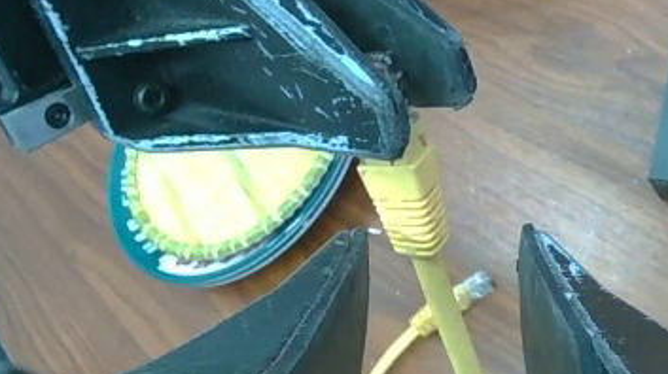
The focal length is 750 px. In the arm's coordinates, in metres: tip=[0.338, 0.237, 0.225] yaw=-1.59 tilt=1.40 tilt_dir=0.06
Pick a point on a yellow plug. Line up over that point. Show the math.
Yellow plug: pixel (415, 206)
Spot straight below the gripper: (439, 244)
Gap right in the picture ~ 0.000 m
Gap up in the picture ~ 0.004 m
Picture right, in the arm's axes = (cos(yaw), sin(yaw)) = (cos(-1.59), sin(-1.59)) = (-0.019, -1.000)
Picture up, in the arm's axes = (-sin(yaw), cos(yaw)) = (1.000, -0.019)
Move = gap right * picture right + gap up * picture up = 0.000 * (-0.019, -1.000) + 0.004 * (1.000, -0.019) = (0.004, 0.000) m
New position = tip + move = (0.338, 0.237) + (0.004, 0.000) = (0.342, 0.237) m
Distance to move = sqrt(0.004**2 + 0.000**2) = 0.004 m
Lined up before moving (within 0.02 m)? 0.004 < 0.02, so yes
